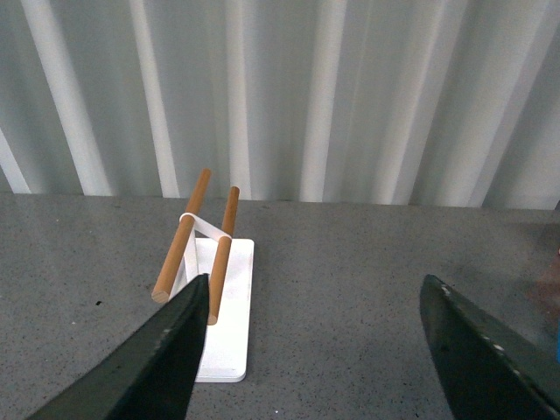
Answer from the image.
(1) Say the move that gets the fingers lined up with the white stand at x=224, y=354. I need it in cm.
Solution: left 7.1 centimetres / down 26.4 centimetres
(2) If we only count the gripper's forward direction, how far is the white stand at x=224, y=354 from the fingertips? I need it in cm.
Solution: 18.4 centimetres
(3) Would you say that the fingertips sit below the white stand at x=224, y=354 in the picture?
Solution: no
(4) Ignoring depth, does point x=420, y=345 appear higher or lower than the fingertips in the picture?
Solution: lower
